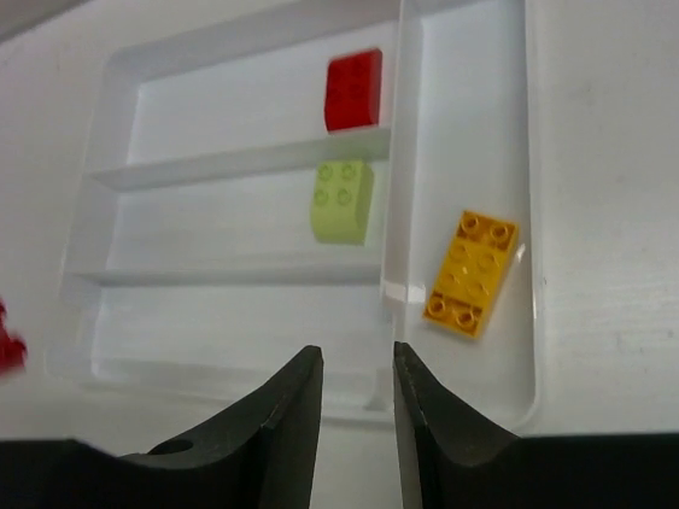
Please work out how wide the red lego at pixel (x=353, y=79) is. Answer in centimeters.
3.4 cm
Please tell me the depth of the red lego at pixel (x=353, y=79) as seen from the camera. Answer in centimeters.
30.0 cm
